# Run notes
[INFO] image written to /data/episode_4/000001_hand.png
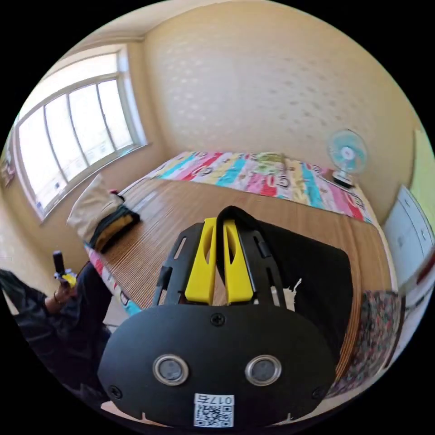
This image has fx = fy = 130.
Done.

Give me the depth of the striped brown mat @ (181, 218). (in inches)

24.9 in

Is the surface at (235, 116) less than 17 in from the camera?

no

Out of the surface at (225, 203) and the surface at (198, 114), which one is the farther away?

the surface at (198, 114)

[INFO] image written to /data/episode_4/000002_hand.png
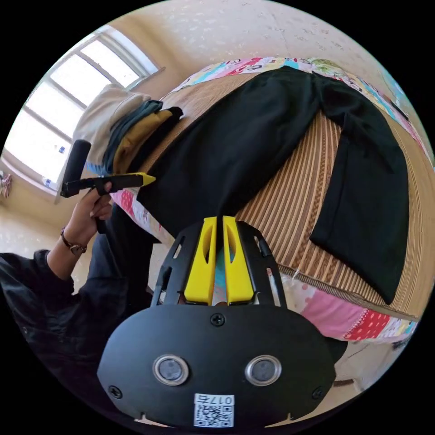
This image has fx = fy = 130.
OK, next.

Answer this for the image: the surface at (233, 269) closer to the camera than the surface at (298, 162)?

yes

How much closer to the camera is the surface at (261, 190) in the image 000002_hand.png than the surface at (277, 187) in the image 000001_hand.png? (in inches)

22.2 in

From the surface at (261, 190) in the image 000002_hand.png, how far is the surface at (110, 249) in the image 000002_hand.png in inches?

16.9 in

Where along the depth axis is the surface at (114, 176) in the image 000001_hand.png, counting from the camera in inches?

45.4 in

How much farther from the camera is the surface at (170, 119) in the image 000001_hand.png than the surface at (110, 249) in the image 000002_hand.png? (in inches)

38.8 in

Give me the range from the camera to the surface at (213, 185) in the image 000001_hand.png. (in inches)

32.8 in

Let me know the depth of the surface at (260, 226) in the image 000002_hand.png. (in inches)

6.7 in

